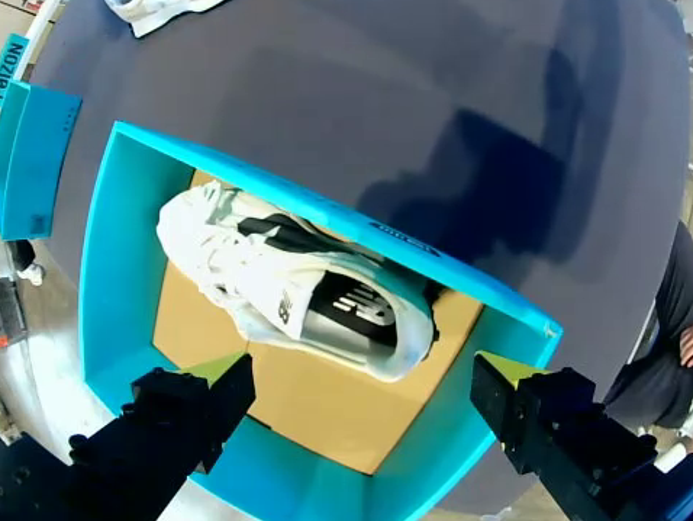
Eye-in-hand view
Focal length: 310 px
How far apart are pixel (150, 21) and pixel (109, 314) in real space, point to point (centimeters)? 45.5 centimeters
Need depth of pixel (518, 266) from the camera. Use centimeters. 27.6 centimeters
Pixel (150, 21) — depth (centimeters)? 30.8 centimeters
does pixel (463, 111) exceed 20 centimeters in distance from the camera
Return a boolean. True
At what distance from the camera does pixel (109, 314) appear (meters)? 0.271 meters
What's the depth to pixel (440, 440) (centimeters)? 22.5 centimeters
